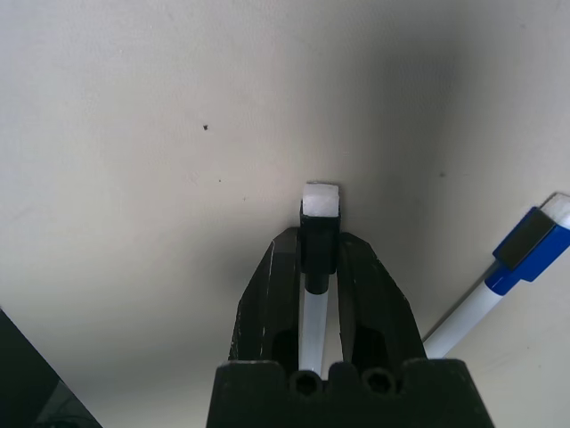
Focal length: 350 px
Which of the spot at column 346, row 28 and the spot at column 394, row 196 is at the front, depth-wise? the spot at column 346, row 28
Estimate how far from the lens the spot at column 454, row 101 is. 9.9 cm
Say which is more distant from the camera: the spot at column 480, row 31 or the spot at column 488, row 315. the spot at column 488, row 315
